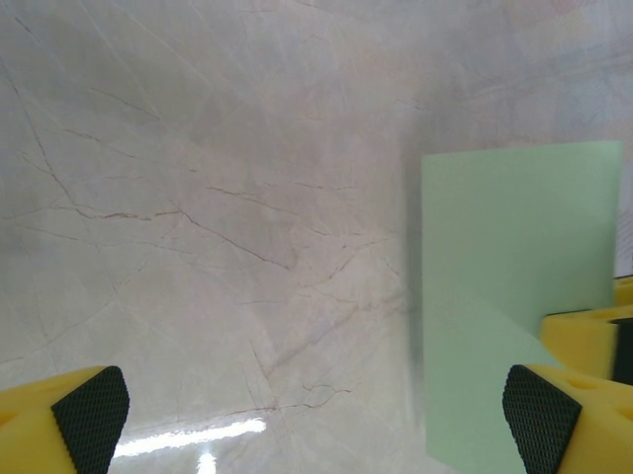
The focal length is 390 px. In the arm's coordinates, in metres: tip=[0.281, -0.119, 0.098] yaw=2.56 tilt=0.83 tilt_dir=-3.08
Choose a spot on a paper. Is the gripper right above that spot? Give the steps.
Paper: at (519, 221)
Spot straight below the gripper: (178, 327)
Error right in the image ≈ 0.152 m
Error up in the image ≈ 0.044 m
Image right, in the arm's axes = (cos(yaw), sin(yaw)) = (cos(2.56), sin(2.56)) = (-0.836, 0.549)
Image up, in the arm's axes = (-sin(yaw), cos(yaw)) = (-0.549, -0.836)
Move = error right × image right + error up × image up = 0.152 × (-0.836, 0.549) + 0.044 × (-0.549, -0.836) = (-0.151, 0.047) m
Target = tip + move = (0.281, -0.119) + (-0.151, 0.047) = (0.130, -0.072) m
Length of the move = √((-0.151)² + 0.047²) = 0.158 m
Lined up (within 0.02 m)? 0.158 ≥ 0.02, so no
